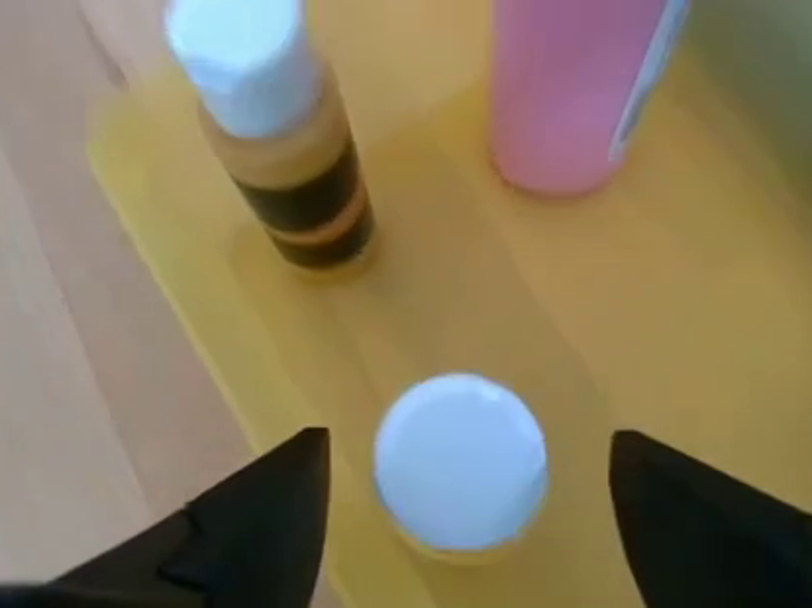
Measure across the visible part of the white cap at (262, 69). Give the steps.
Physical size ≈ 2.6 cm
Endpoints: (185, 69), (318, 69)
Size in pixels = 318 - 185 = 133 px
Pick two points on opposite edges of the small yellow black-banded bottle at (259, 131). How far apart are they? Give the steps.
Physical size ≈ 3.1 cm
Endpoints: (215, 150), (340, 99)
Size in pixels = sqrt((340 - 215)^2 + (150 - 99)^2) = 135 px
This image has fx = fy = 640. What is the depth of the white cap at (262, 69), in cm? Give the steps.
Distance = focal length * physical size / size in pixels = 640 * 2.6 / 133 = 12.5 cm
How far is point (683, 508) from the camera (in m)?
0.08
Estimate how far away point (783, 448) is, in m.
0.19
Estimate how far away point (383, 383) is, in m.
0.20
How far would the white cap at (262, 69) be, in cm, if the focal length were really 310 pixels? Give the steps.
Distance = focal length * physical size / size in pixels = 310 * 2.6 / 133 = 6.1 cm
